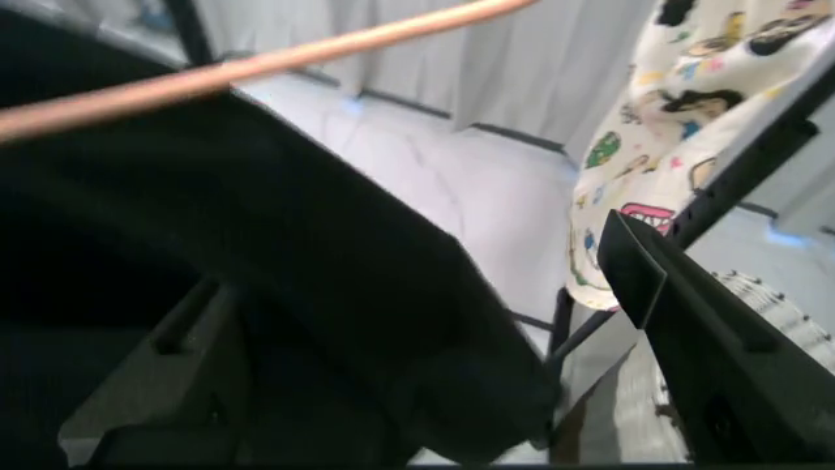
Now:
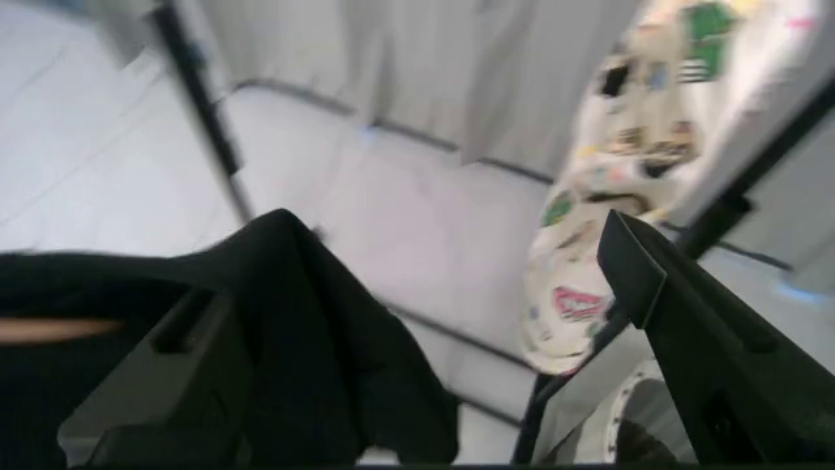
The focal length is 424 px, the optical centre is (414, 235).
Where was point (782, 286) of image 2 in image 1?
[772, 233]
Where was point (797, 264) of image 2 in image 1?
[784, 211]
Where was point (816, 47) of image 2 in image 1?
out of view
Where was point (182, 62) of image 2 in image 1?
[180, 21]
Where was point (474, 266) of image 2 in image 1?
[478, 232]
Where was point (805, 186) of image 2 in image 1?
hidden
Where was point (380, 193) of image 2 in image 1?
[375, 165]
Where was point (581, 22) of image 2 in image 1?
out of view
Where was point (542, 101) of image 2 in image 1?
[536, 60]
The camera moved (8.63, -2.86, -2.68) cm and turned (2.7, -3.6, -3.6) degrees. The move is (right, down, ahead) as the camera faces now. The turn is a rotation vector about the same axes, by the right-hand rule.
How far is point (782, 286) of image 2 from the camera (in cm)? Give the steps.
In image 1: (772, 233)
Lens distortion: small
Corrected for the turn = (772, 233) rotated by (-2.7, 3.6, 3.6) degrees = (820, 278)
Disparity in x = 820 − 782 = 38 px
Pixels from centre = 820 − 414 = 406 px
Depth = (focal length × move right − pixels from centre × move ahead) / disparity = (424 × 8.63 − 406 × (-2.68)) / 38 = (3659.12 − (-1088.08)) / 38 = 4747.2 / 38 = 124.9 cm
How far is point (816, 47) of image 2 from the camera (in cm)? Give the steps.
In image 1: out of view, so can't triangulate
Depth ≈ 81.8 cm
